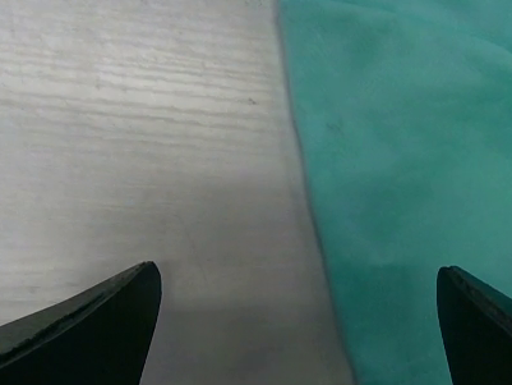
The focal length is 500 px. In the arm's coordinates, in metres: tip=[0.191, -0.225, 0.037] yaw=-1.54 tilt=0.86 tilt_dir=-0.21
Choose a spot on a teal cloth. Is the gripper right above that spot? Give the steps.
Teal cloth: pixel (425, 12)
Spot straight below the gripper: (285, 262)
Error right in the image ≈ 0.045 m
Error up in the image ≈ 0.084 m
Image right, in the arm's axes = (cos(yaw), sin(yaw)) = (cos(-1.54), sin(-1.54)) = (0.031, -1.000)
Image up, in the arm's axes = (-sin(yaw), cos(yaw)) = (1.000, 0.031)
Move = error right × image right + error up × image up = 0.045 × (0.031, -1.000) + 0.084 × (1.000, 0.031) = (0.085, -0.042) m
Target = tip + move = (0.191, -0.225) + (0.085, -0.042) = (0.276, -0.267) m
Distance to move = √(0.085² + (-0.042)²) = 0.095 m
Lined up (within 0.02 m)? 0.095 ≥ 0.02, so no
